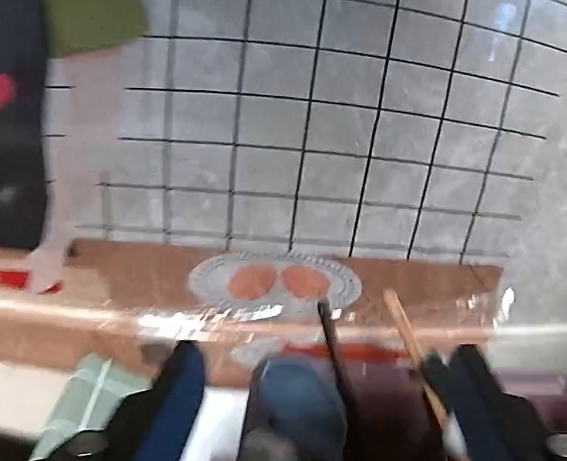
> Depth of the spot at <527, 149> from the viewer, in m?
0.282
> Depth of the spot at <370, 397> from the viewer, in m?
0.227
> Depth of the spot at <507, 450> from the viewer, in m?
0.078
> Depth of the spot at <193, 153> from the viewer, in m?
0.278
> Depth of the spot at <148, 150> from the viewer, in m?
0.276
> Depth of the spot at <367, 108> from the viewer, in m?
0.268
